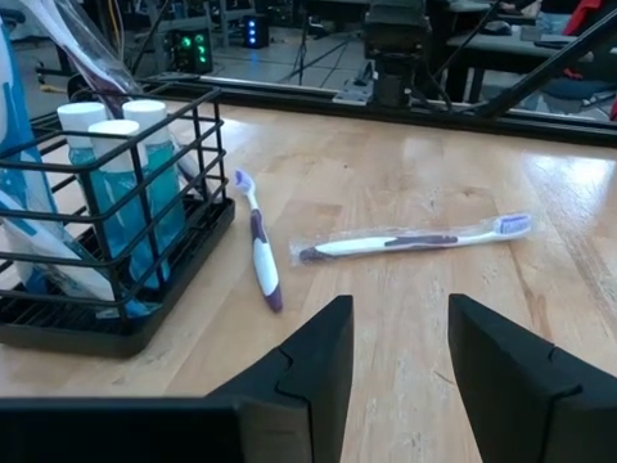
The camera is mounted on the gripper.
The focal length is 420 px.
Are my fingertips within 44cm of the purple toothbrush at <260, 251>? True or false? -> True
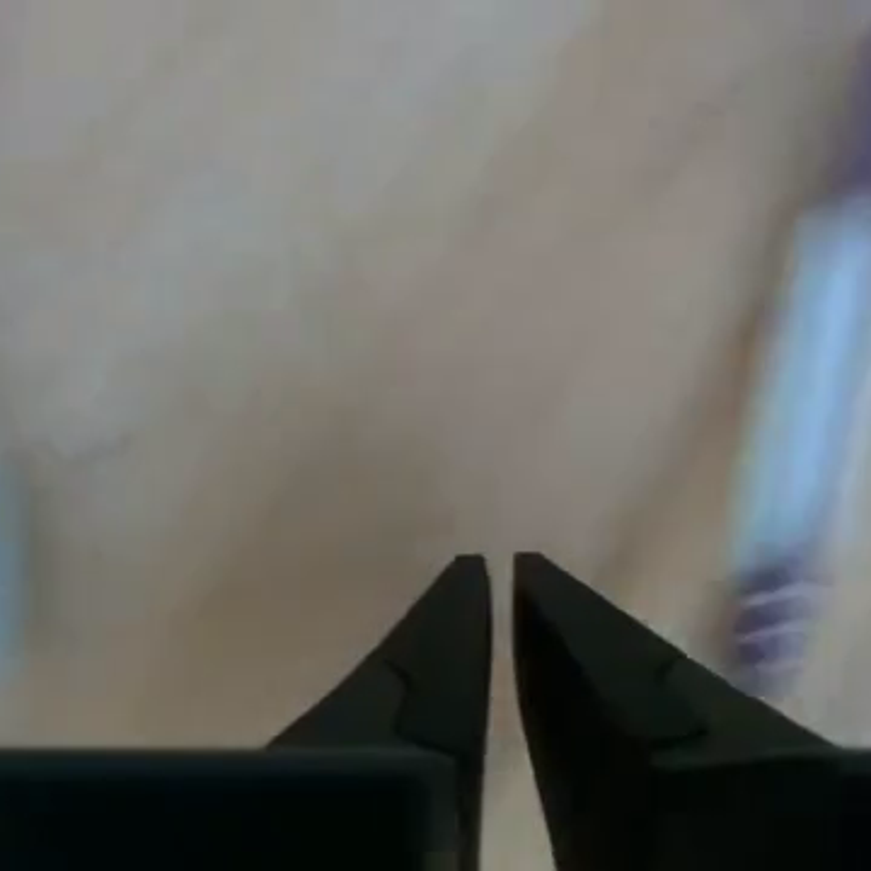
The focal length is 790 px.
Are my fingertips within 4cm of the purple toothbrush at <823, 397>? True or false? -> False
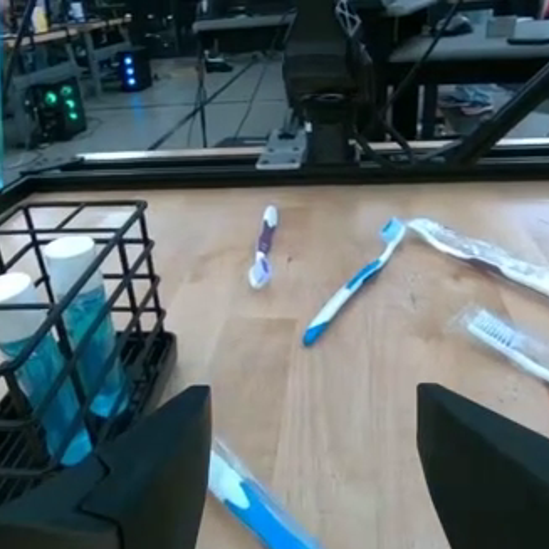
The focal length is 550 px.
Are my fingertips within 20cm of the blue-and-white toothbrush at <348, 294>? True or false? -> False
